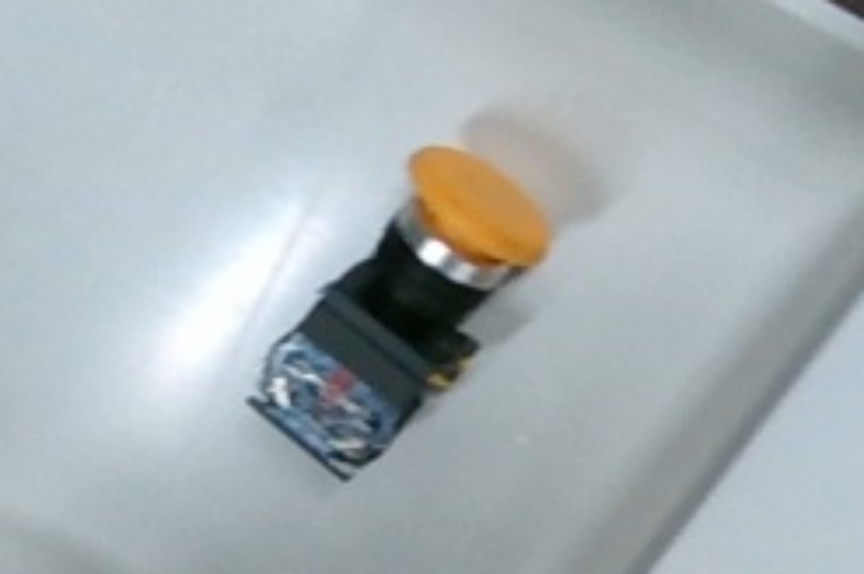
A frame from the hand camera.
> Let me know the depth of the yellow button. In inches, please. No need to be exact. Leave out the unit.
12
